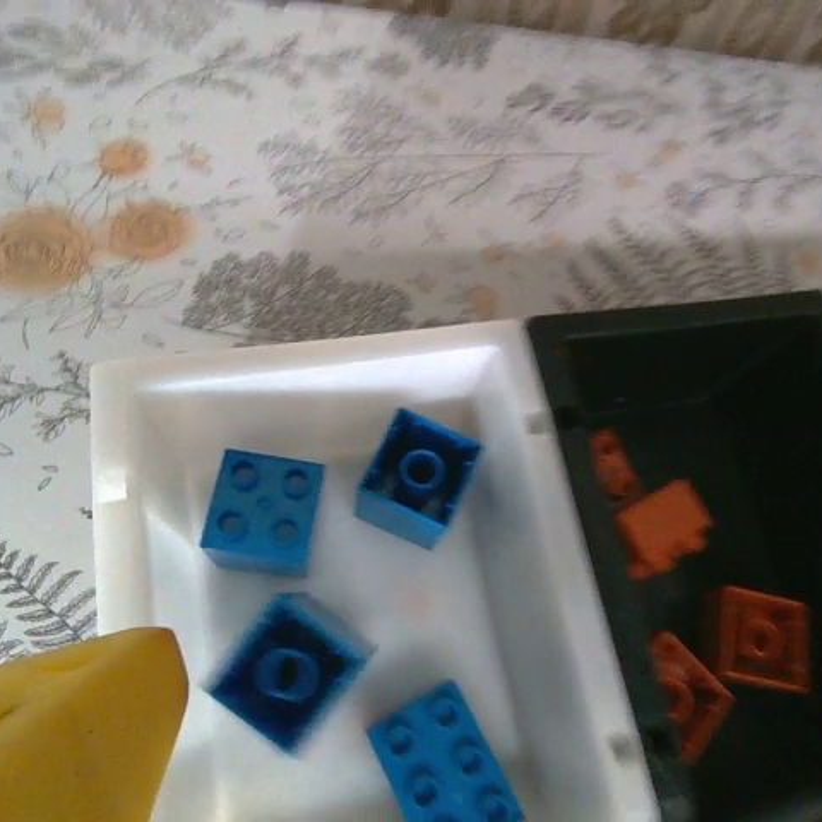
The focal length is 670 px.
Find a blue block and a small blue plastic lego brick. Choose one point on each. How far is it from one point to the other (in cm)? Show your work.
Blue block: pixel (259, 523), depth ≈ 20.2 cm
Small blue plastic lego brick: pixel (442, 769), depth ≈ 20.6 cm
Gap in the image plane ≈ 9.5 cm
Depth gap = 20.6 - 20.2 = 0.4 cm
Distance = √(gap in the image plane² + depth gap²) = √(9.5² + 0.4²) = 9.5 cm
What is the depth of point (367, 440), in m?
0.233
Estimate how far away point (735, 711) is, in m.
0.253
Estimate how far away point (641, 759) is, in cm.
16.7
